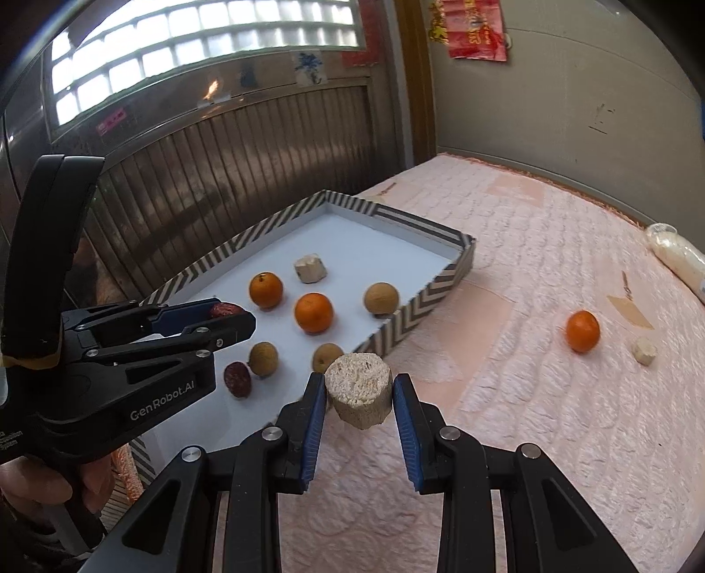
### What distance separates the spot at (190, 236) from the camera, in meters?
About 0.367m from the camera.

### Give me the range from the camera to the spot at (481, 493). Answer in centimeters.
Its depth is about 5.0cm.

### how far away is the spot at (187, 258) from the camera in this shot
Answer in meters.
I'd say 0.377m.

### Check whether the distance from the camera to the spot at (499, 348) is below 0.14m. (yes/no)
no

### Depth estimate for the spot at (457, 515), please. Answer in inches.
1.8in or so.

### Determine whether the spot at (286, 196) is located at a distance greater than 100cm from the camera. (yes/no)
no

